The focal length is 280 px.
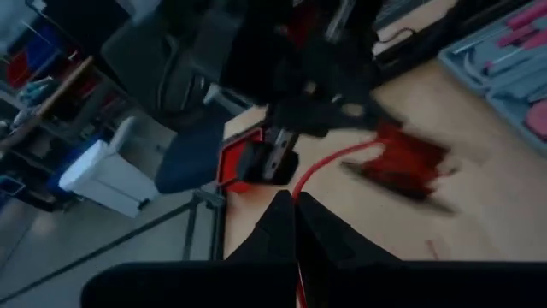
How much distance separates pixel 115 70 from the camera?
1392 mm

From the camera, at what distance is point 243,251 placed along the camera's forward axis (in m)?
0.063

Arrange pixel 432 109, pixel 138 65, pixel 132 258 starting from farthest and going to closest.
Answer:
pixel 132 258, pixel 138 65, pixel 432 109

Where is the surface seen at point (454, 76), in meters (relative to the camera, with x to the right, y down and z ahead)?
(0.293, -0.130, 0.448)

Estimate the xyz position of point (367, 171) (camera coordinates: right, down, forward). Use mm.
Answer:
(53, 9, 158)

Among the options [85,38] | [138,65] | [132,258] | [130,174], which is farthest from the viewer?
[85,38]

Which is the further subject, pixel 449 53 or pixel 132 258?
pixel 132 258

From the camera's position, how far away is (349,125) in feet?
0.603

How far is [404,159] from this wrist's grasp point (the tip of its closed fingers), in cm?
7.3

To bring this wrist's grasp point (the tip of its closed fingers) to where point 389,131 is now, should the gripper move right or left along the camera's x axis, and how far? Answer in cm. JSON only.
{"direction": "right", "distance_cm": 5.4}

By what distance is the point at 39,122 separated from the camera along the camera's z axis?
276.7 cm

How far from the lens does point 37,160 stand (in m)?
3.033

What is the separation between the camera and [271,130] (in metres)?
0.235

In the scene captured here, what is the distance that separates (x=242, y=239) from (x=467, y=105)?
425 millimetres

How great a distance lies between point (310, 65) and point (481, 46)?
1.310ft

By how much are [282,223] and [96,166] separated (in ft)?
7.957

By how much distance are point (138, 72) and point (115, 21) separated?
3.380 m

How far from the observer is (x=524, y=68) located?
1.205 ft

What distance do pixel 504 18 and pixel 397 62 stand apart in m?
0.163

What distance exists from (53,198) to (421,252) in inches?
170.09

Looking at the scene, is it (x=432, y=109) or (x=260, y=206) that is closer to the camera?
(x=432, y=109)

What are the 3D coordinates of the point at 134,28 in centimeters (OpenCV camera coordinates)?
(-65.1, -59.1, 126.9)

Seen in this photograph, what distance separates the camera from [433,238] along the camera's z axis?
1.083 feet

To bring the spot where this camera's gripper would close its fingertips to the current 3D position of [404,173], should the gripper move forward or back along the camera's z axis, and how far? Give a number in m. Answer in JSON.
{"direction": "forward", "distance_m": 0.038}

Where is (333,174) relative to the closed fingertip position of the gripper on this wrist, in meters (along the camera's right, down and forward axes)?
(0.090, 0.013, 0.365)

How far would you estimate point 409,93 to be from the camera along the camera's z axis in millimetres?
482

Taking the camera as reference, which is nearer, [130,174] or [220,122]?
[220,122]
